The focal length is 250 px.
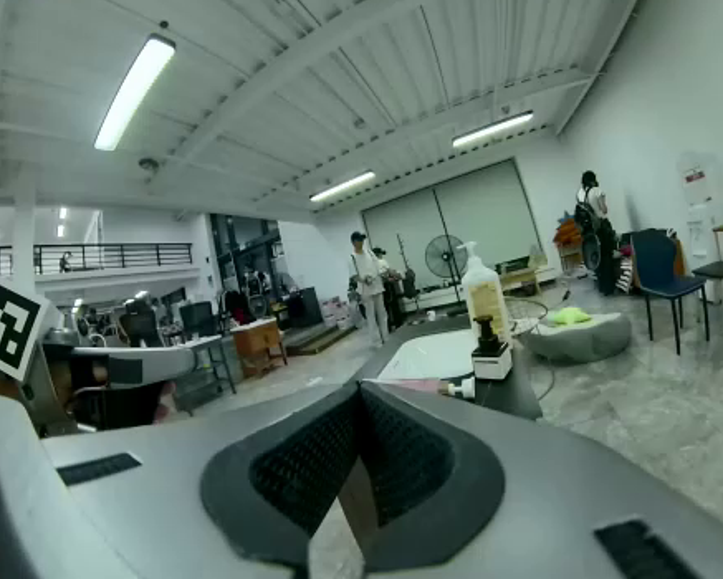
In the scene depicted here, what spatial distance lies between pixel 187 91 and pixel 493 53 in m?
3.13

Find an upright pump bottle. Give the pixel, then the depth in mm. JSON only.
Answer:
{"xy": [483, 290], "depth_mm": 633}

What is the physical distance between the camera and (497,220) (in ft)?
14.69

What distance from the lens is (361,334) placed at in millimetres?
4729

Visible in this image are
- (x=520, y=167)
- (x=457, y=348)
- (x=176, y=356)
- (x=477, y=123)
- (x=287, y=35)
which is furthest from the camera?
(x=520, y=167)

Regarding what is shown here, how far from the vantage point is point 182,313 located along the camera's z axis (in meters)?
3.38

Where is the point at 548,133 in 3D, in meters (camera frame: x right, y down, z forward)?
(3.631, -2.918, 3.578)

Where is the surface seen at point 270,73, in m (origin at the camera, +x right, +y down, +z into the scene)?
(-0.764, -1.769, 1.559)

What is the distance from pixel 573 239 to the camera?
3.54 metres

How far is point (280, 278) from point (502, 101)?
5231 millimetres

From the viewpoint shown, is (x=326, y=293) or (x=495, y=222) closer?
(x=495, y=222)

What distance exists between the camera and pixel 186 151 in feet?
7.12

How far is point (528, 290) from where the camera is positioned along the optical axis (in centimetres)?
390.2

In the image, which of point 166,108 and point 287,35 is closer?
point 287,35

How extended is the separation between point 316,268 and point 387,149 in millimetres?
3254

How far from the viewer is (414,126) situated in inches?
120.63

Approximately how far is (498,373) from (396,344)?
1.892ft

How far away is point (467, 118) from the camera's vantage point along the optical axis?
284.1cm
